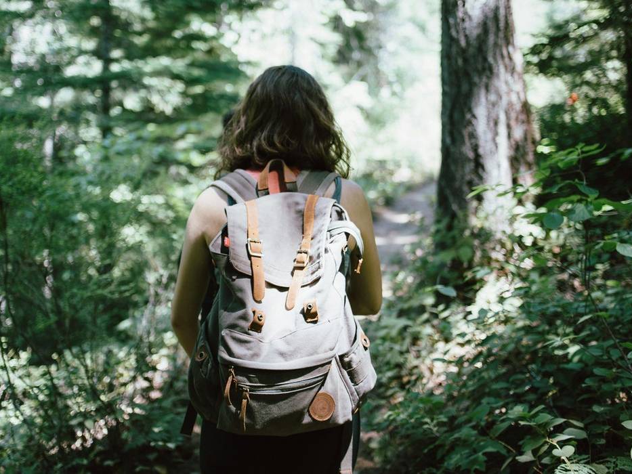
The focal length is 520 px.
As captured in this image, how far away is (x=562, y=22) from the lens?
463 centimetres

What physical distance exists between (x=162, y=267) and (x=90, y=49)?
593 centimetres

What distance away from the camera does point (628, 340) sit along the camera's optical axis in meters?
2.65

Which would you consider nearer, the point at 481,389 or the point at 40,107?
the point at 481,389

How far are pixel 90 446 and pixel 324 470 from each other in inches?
89.3

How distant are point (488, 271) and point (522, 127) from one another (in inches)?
74.3

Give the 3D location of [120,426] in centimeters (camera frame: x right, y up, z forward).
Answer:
(-137, -133, 356)

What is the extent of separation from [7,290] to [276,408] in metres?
2.64

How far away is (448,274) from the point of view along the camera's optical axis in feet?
14.4

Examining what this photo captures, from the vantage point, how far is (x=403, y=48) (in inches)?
710

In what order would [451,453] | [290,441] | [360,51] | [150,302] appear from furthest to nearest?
[360,51]
[150,302]
[451,453]
[290,441]

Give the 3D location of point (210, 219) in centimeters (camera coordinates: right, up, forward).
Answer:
(-36, 6, 174)

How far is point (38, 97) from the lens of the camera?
291 inches

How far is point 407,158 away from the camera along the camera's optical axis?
47.3 ft

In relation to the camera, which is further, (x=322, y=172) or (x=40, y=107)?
(x=40, y=107)

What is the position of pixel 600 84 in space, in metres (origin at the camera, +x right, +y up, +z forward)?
(2.44, 1.31, 4.60)

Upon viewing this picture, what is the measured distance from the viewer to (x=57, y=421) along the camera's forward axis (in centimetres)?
332

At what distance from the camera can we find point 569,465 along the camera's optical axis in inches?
80.5

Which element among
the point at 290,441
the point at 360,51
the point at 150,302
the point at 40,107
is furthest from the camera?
the point at 360,51

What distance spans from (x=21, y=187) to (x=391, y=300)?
3.45 meters

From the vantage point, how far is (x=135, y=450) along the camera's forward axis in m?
3.44

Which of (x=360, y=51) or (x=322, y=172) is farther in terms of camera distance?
(x=360, y=51)

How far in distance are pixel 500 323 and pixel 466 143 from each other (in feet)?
5.40
